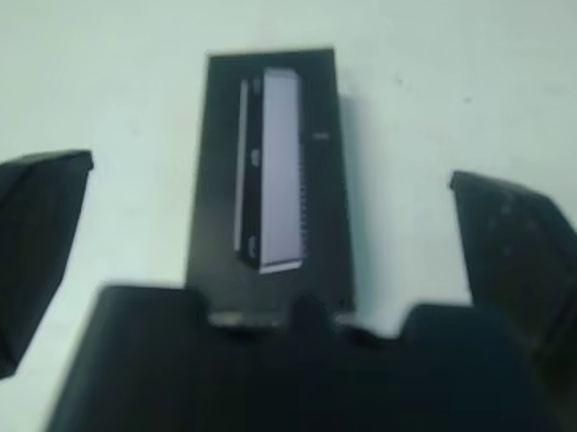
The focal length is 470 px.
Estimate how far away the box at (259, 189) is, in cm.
17.3
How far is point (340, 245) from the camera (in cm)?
15.6
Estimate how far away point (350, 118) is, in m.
0.207
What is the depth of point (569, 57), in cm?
20.8
